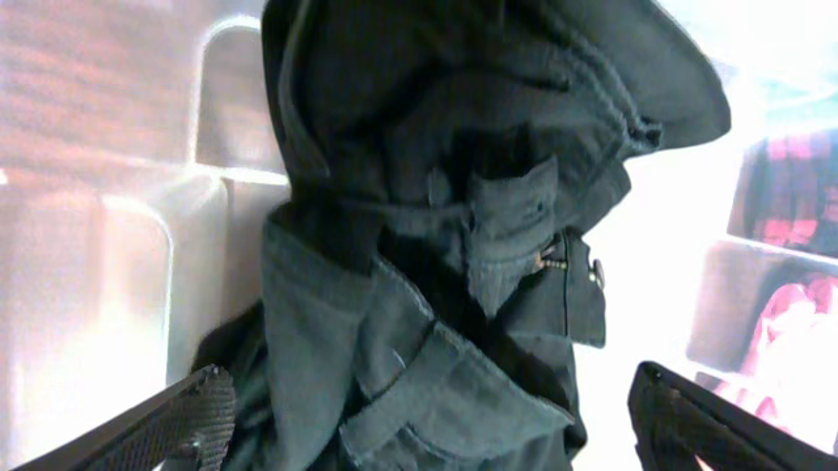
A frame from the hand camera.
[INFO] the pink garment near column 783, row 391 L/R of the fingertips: Right.
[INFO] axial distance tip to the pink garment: 7.4 in.
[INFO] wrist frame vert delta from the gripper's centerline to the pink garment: Down 7.8 in.
